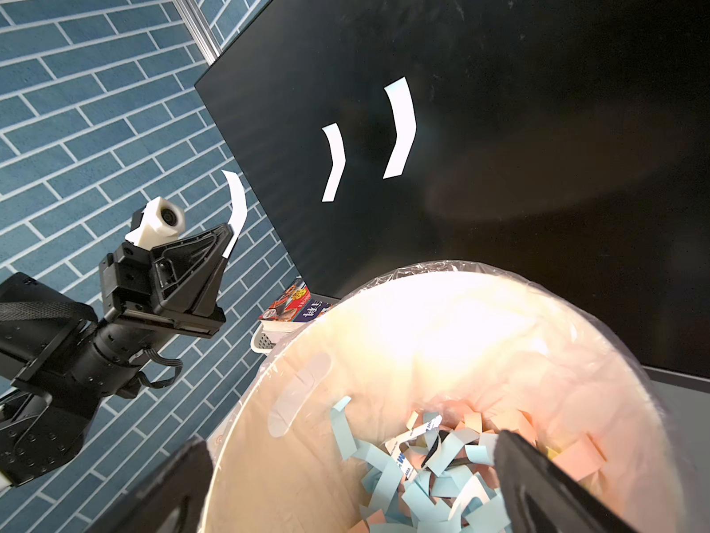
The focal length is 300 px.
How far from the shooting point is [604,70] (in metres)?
0.177

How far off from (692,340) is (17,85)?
95.8 cm

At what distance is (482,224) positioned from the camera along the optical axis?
0.886ft

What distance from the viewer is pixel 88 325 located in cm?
27.2

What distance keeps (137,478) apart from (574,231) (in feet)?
0.913

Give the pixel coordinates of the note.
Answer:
(238, 203)

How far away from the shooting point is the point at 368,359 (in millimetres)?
326

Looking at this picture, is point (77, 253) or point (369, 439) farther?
point (77, 253)

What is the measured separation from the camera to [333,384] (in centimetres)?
31.5

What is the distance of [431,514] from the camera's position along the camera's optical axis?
0.925 ft

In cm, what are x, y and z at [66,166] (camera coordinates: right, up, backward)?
(-55.9, 17.9, -55.8)

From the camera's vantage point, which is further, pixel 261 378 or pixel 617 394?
pixel 261 378

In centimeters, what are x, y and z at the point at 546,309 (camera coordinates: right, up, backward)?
(12.6, -2.7, -20.3)

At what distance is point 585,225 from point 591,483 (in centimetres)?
17.9

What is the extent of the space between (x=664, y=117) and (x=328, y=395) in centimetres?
31.6

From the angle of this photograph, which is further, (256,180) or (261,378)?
(256,180)

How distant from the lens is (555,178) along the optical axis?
0.219m

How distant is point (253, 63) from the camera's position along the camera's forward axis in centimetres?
32.1
